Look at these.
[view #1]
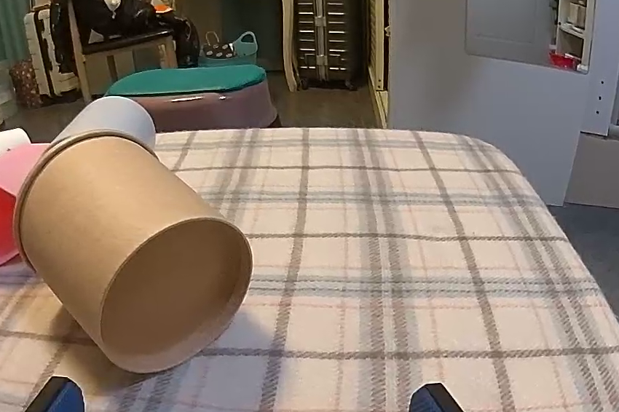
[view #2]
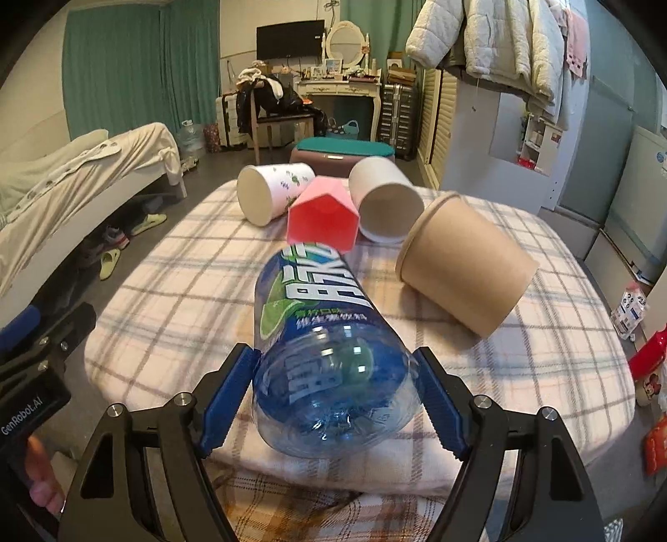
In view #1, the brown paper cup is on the left.
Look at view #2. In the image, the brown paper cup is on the right.
